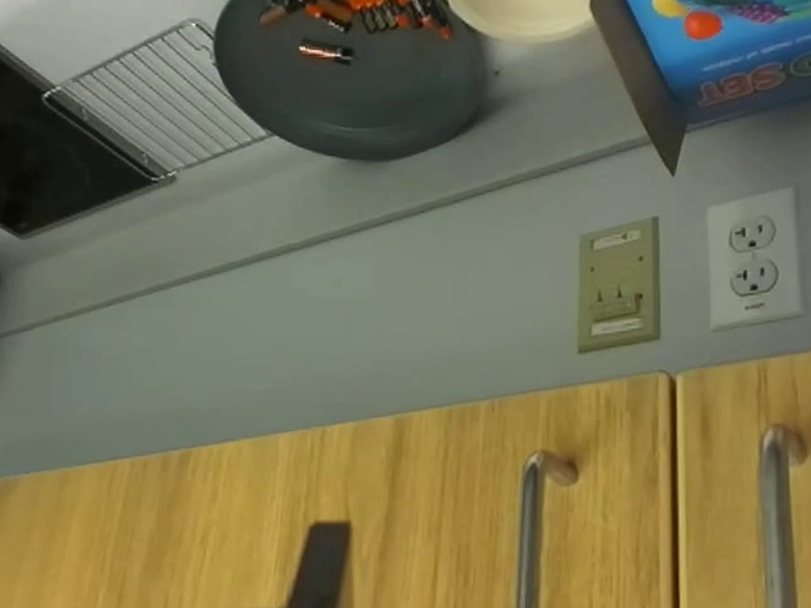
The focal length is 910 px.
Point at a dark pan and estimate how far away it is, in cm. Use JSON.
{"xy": [348, 90], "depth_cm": 90.5}
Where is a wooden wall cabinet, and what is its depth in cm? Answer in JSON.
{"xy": [425, 487], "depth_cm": 36.8}
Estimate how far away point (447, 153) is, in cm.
95.6
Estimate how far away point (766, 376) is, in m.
0.31
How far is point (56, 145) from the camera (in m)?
1.07
